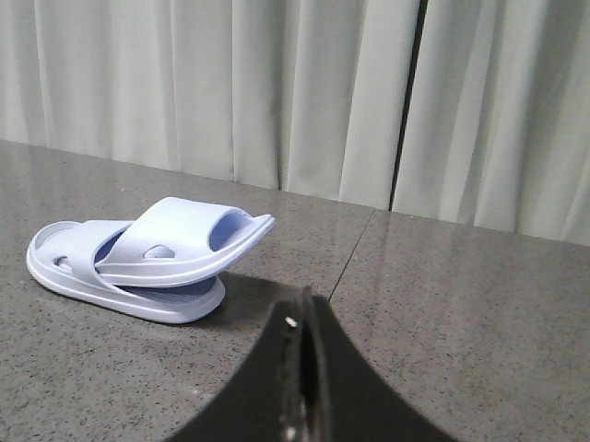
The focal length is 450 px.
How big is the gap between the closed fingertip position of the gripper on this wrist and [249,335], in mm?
318

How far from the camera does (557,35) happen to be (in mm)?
615

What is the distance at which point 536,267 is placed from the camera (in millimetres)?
602

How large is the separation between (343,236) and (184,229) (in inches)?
11.49

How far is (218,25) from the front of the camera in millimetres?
761

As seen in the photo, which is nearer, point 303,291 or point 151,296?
point 151,296

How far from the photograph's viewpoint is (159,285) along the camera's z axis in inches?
15.98

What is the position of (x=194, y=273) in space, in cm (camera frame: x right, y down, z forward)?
(-8.5, 5.5, 39.3)

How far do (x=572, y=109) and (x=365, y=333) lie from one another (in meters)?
0.460

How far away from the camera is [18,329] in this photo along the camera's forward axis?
1.337ft

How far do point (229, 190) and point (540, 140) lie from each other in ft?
1.627

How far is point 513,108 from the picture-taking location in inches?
25.61

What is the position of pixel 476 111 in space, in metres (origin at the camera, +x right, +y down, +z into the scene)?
(0.272, -0.146, 0.675)

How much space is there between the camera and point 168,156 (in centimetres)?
87.7

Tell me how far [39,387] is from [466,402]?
12.99 inches

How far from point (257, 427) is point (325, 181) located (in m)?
0.741

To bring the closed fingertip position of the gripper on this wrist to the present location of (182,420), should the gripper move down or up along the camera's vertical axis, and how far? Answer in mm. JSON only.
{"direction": "down", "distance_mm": 118}

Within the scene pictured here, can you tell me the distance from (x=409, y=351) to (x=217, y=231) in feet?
0.683

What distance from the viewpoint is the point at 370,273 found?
549mm

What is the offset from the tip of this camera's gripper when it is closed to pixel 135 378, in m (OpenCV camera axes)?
(-0.127, 0.101, 0.245)

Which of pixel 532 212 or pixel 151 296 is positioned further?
pixel 532 212

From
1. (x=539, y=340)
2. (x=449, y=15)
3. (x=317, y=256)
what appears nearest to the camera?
(x=539, y=340)

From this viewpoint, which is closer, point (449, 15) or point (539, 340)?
point (539, 340)

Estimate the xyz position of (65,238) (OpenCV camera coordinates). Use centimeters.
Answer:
(-23.8, 2.9, 48.0)

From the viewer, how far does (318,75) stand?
73.8 centimetres

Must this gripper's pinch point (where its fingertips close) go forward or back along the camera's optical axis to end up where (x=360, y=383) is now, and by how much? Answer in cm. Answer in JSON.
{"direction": "back", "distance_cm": 4.1}

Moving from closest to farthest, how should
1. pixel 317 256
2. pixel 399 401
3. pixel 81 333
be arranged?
pixel 399 401
pixel 81 333
pixel 317 256
